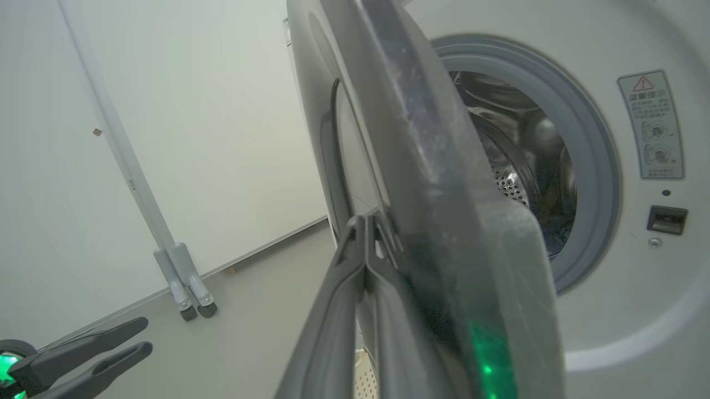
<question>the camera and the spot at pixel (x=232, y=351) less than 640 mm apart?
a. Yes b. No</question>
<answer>b</answer>
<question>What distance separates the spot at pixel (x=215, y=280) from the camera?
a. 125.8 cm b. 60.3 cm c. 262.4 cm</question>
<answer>a</answer>
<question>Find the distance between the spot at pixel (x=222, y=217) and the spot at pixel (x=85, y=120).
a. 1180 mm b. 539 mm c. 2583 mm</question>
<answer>b</answer>
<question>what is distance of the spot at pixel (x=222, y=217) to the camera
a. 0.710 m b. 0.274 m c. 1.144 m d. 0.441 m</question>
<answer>c</answer>
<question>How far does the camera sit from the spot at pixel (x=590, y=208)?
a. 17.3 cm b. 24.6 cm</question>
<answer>b</answer>
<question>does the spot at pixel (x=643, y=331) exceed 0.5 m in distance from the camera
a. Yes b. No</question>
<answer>b</answer>
